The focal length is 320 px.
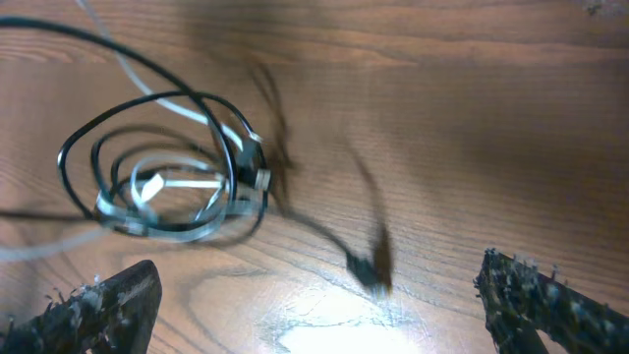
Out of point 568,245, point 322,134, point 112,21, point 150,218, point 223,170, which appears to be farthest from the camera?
point 112,21

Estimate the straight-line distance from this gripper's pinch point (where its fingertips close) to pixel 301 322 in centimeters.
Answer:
16.5

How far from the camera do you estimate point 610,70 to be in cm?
19.6

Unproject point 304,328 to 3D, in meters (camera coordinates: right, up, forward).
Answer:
(-0.006, -0.115, 0.239)

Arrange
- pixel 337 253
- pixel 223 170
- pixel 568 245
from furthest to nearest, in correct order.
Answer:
pixel 223 170
pixel 337 253
pixel 568 245

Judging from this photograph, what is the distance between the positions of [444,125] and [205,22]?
0.879 feet

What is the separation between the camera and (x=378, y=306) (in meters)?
0.222

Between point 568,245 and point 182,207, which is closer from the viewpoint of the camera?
point 568,245

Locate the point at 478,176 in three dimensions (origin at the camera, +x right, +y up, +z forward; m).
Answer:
(0.112, -0.001, 0.213)

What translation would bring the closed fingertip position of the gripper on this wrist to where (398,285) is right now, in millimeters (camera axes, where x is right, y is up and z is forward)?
(60, -41, 125)

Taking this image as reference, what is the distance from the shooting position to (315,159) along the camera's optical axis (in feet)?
0.857

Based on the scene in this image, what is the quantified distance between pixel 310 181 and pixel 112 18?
1.174 feet

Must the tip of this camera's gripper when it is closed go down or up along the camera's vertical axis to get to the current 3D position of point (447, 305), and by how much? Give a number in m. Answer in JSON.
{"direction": "down", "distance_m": 0.049}

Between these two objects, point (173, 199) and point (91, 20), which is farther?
point (91, 20)

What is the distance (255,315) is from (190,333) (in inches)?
2.71

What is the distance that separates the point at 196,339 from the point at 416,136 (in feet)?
0.815

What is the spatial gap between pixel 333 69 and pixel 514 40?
5.21 inches

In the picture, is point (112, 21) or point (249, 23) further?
point (112, 21)

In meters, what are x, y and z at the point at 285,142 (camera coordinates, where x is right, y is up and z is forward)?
(-0.022, 0.029, 0.275)

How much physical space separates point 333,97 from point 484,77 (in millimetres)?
111

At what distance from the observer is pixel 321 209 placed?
251 millimetres

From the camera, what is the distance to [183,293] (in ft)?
0.942

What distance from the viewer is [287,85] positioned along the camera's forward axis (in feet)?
0.934

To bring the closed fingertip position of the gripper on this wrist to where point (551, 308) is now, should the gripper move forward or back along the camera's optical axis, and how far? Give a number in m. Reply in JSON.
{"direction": "back", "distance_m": 0.028}

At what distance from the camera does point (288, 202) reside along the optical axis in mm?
264

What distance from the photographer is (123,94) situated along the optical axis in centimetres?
36.9

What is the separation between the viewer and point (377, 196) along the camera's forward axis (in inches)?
9.31
